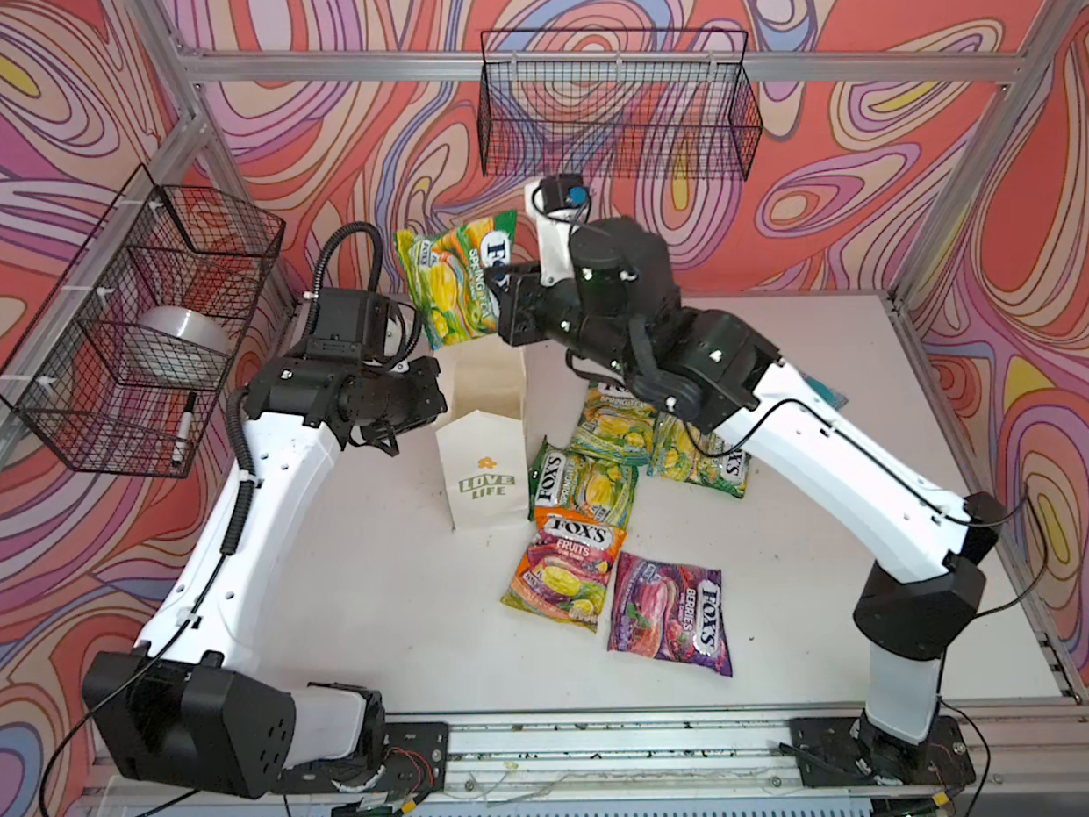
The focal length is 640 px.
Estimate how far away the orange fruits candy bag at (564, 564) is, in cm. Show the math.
Endpoints: (549, 614), (580, 515)
Physical span ~ 13.4 cm
Span in pixels = sqrt((580 - 549)**2 + (614 - 515)**2) = 104 px
Distance = focal length * physical span / span in pixels = 640 * 13.4 / 104 = 82.5 cm
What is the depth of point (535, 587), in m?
0.847
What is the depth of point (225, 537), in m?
0.430
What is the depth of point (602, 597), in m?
0.856
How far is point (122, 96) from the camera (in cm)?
82.1
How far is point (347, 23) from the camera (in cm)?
89.6
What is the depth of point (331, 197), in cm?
110.5
